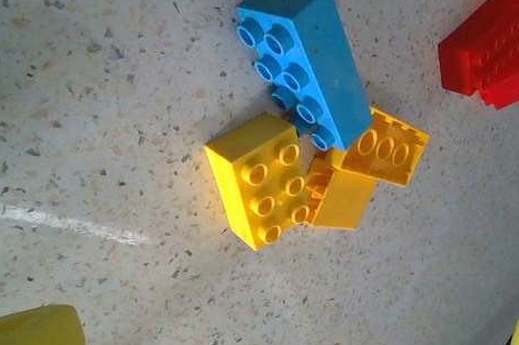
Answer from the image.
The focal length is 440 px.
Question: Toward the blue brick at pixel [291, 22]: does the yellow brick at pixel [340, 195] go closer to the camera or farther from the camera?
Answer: closer

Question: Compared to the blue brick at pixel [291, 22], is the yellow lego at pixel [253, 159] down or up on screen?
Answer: down

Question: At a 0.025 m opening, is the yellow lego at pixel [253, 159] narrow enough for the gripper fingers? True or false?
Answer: false

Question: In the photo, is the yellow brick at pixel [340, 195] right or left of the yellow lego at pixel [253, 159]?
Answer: right

